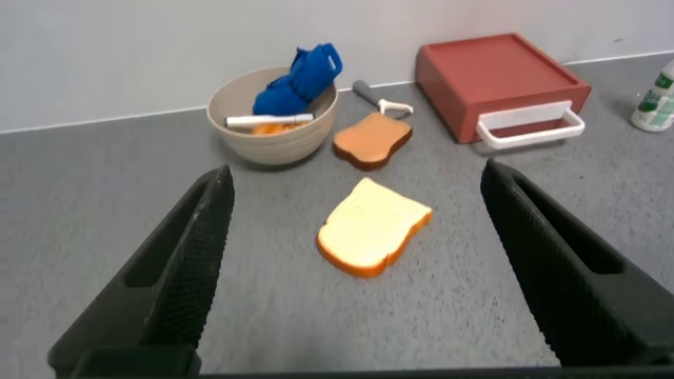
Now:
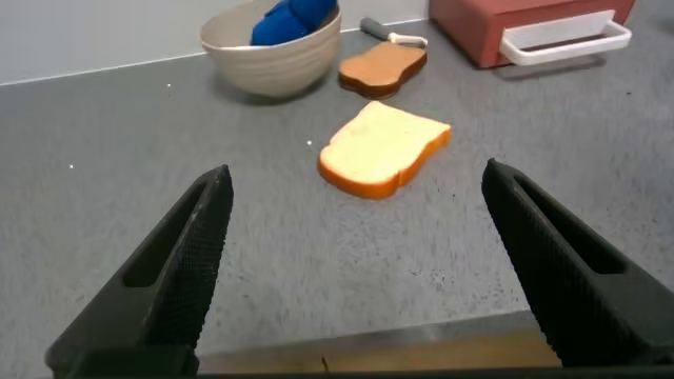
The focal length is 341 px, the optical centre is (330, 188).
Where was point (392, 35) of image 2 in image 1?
[381, 102]
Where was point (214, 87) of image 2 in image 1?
[217, 147]
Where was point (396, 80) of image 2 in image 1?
[385, 156]
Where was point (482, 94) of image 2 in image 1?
[460, 170]
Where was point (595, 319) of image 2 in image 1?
on the gripper
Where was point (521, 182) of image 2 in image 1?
on the gripper
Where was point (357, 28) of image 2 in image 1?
[350, 89]
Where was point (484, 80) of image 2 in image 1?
[462, 155]
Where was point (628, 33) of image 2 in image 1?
[582, 124]
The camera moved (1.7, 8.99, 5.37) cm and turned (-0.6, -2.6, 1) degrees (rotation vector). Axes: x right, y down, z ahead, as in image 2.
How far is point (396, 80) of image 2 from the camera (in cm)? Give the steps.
In image 1: (385, 156)
Lens distortion: small
Corrected for the turn = (385, 156) rotated by (0.6, 2.6, -1) degrees = (400, 151)
Disparity in y = 151 - 80 = 71 px
Pixels from centre = 151 - 188 = -37 px
Depth = (focal length * move down - pixels from centre * move ahead) / disparity = (341 * 8.99 - (-37) * 5.37) / 71 = (3065.59 - (-198.69)) / 71 = 3264.28 / 71 = 46.0 cm
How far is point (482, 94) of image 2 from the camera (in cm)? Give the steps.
In image 1: (460, 170)
Lens distortion: small
Corrected for the turn = (460, 170) rotated by (0.6, 2.6, -1) degrees = (478, 164)
Disparity in y = 164 - 94 = 70 px
Pixels from centre = 164 - 188 = -24 px
Depth = (focal length * move down - pixels from centre * move ahead) / disparity = (341 * 8.99 - (-24) * 5.37) / 70 = (3065.59 - (-128.88)) / 70 = 3194.47 / 70 = 45.6 cm
